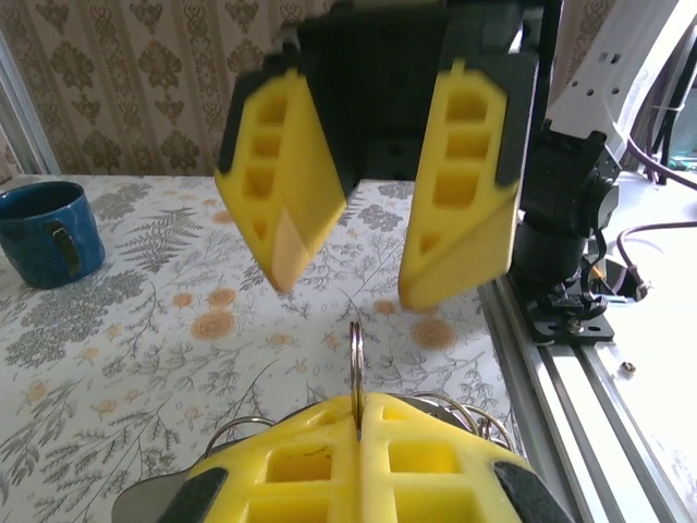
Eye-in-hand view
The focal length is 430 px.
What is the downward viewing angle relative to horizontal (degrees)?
34
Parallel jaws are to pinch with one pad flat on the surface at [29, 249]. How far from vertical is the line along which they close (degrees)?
86
